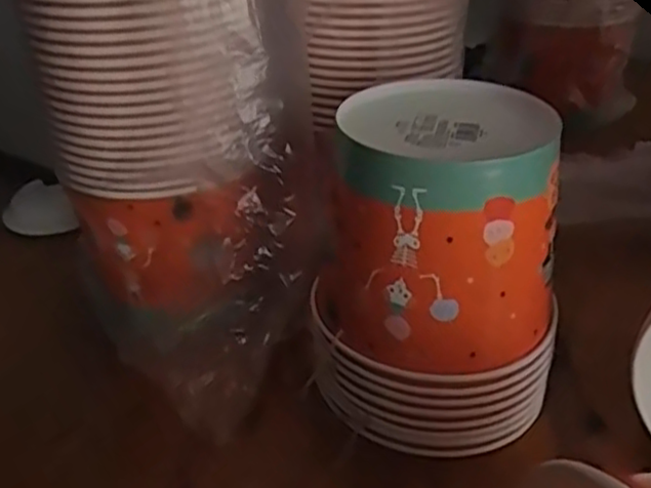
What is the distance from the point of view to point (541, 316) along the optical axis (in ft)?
1.45

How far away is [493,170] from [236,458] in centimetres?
23.4

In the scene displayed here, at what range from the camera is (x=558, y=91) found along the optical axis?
2.902 ft

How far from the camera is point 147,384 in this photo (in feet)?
1.59

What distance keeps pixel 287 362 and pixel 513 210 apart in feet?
0.67

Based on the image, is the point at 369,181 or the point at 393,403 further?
the point at 393,403

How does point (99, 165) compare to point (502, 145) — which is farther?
point (99, 165)

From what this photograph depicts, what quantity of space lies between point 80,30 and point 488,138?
24.3 cm

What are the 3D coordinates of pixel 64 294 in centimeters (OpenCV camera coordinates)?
(-21.7, 4.2, 58.9)

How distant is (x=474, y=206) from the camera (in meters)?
0.39

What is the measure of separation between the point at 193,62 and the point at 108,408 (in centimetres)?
23.7

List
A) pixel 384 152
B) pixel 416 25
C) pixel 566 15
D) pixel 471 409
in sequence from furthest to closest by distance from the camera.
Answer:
pixel 566 15 → pixel 416 25 → pixel 471 409 → pixel 384 152

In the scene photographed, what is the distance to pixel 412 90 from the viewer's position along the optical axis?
0.47 m

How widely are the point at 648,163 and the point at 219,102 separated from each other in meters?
0.45

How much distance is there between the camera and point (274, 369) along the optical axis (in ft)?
1.66

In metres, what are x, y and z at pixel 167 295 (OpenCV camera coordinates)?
(-0.121, 0.040, 0.547)

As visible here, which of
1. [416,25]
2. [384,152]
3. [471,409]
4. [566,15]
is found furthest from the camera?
[566,15]

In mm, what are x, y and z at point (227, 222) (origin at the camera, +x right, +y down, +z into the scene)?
(-65, -14, 472)

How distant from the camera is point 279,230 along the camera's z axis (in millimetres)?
460

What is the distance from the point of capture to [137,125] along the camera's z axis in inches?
18.06

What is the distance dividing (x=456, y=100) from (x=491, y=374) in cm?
17.0

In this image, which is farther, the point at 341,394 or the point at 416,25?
the point at 416,25

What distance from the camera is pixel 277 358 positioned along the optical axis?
508 mm
